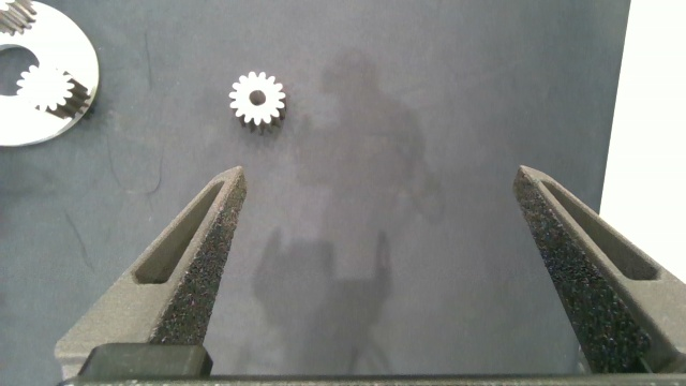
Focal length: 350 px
Query: Not the length, the width: how wide is the gear located at column 258, row 103? Tell me briefly.
Result: Maybe 49 mm.
